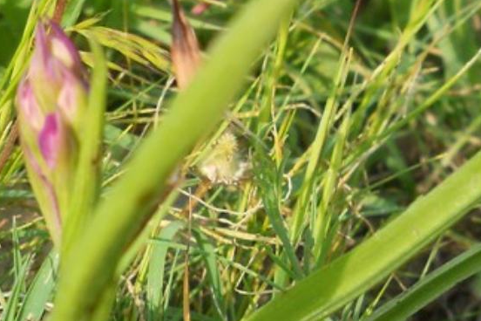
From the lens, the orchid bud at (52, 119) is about 275 millimeters away.
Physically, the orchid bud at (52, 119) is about 32 millimeters in length.
